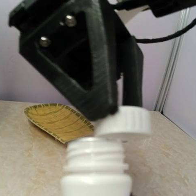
physical length of the cap at (124, 121) ... 2.5 cm.
the bottle at (95, 171) observed depth ... 7.8 cm.
